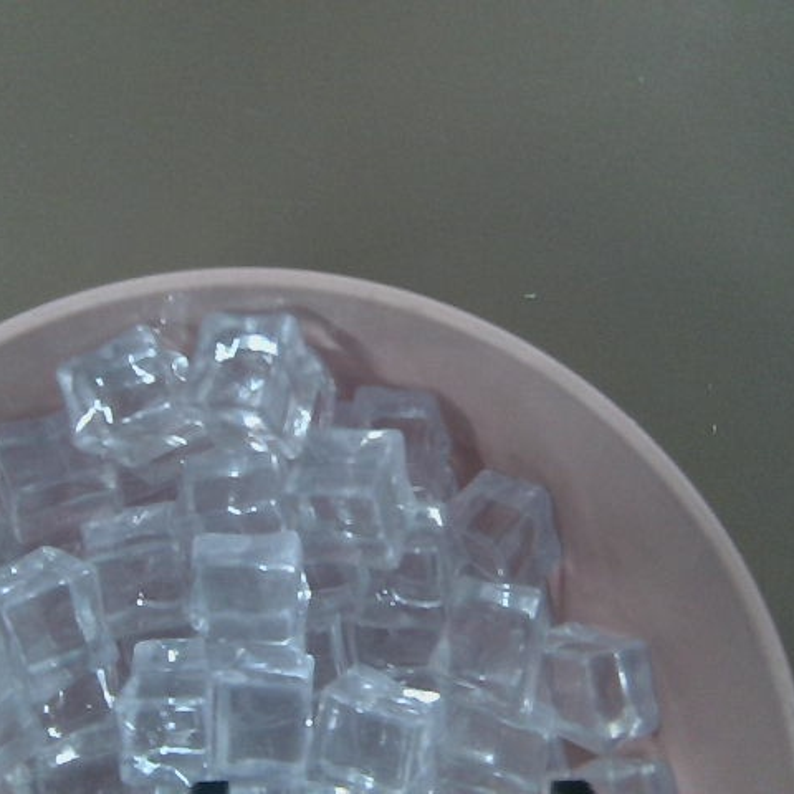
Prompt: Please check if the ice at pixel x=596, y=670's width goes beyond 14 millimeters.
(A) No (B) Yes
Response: (B) Yes

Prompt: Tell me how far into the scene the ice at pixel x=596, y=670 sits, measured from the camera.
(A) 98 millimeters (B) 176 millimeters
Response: (B) 176 millimeters

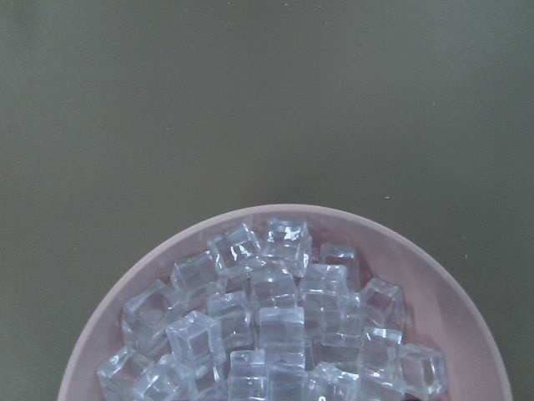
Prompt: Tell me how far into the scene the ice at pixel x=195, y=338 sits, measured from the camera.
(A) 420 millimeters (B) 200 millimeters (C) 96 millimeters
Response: (B) 200 millimeters

